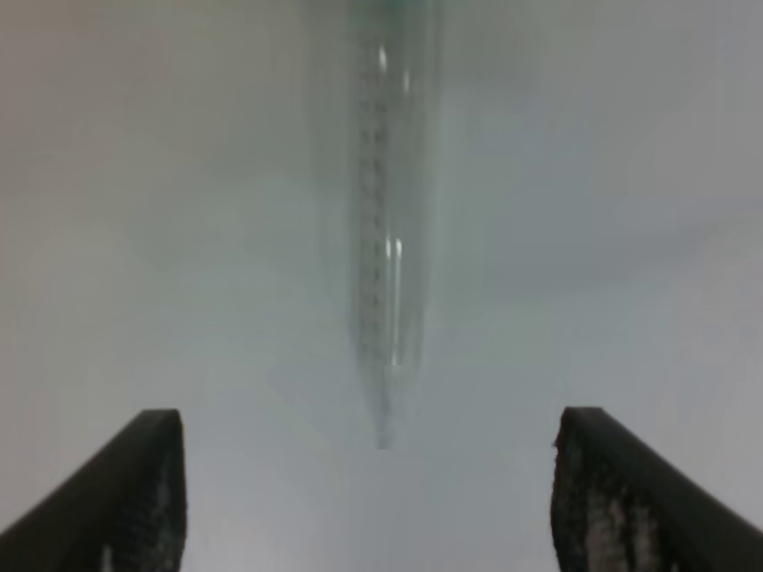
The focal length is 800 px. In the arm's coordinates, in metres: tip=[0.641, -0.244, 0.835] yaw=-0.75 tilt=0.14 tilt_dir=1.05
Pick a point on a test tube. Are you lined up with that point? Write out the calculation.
Test tube: pixel (389, 207)
Spot straight below the gripper: (354, 289)
Gap right in the picture ≈ 0.009 m
Gap up in the picture ≈ 0.022 m
Picture right, in the arm's axes = (cos(yaw), sin(yaw)) = (cos(-0.75), sin(-0.75)) = (0.732, -0.682)
Picture up, in the arm's axes = (-sin(yaw), cos(yaw)) = (0.682, 0.732)
Move = gap right · picture right + gap up · picture up = 0.009 · (0.732, -0.682) + 0.022 · (0.682, 0.732) = (0.022, 0.010) m
New position = tip + move = (0.641, -0.244) + (0.022, 0.010) = (0.663, -0.234) m
Distance to move = √(0.022² + 0.010²) = 0.024 m
Lined up (within 0.02 m)? 0.024 ≥ 0.02, so no
